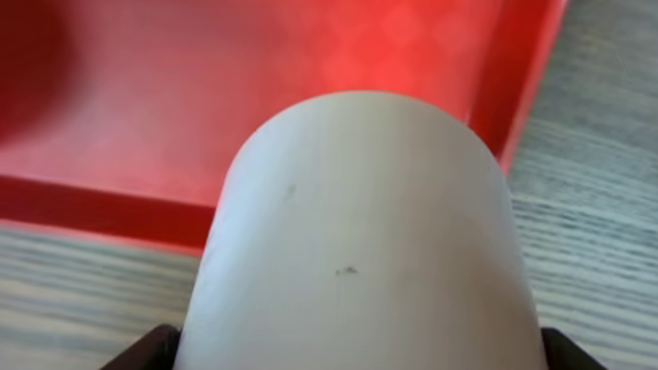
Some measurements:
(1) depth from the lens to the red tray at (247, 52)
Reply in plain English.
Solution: 17.9 centimetres or so.
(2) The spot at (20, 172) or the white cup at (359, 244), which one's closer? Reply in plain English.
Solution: The white cup at (359, 244) is in front.
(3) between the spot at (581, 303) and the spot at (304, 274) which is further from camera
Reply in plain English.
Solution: I'd go with the spot at (581, 303).
